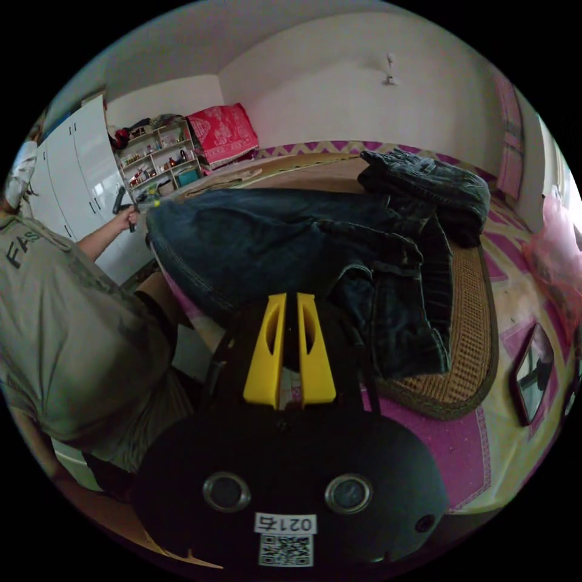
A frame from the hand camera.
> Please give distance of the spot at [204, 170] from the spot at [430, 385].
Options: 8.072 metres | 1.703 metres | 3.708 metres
3.708 metres
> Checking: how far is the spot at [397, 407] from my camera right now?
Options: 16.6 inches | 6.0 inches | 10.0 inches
6.0 inches
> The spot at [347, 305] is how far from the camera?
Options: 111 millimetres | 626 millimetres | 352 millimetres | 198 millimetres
198 millimetres
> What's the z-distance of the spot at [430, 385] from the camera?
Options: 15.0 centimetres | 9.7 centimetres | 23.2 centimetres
15.0 centimetres
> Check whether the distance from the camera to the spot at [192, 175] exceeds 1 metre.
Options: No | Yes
Yes
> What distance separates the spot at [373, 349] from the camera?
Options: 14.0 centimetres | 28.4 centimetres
14.0 centimetres
